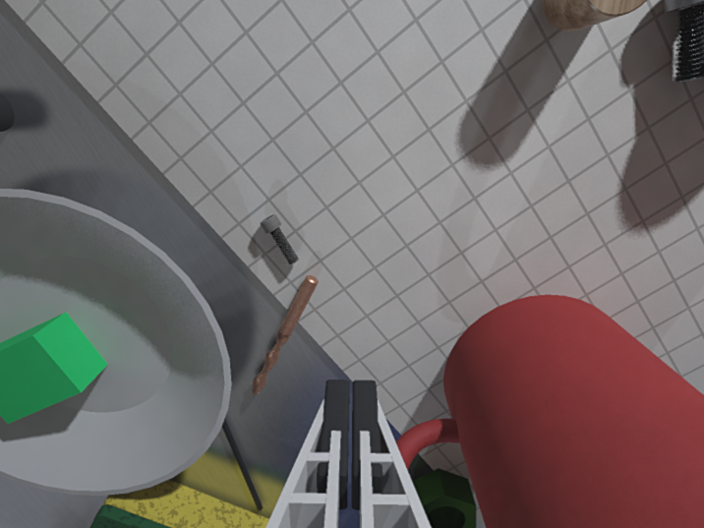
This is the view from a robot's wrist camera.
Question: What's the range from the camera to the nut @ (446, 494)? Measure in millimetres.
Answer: 212 millimetres

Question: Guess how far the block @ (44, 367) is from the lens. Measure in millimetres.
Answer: 178 millimetres

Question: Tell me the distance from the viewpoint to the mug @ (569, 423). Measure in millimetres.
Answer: 123 millimetres

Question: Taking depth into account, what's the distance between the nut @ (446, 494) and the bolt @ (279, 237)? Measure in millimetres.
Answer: 155 millimetres

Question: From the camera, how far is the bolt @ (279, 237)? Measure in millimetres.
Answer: 174 millimetres

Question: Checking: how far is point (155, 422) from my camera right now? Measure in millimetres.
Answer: 208 millimetres

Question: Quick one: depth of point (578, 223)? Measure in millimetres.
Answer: 177 millimetres

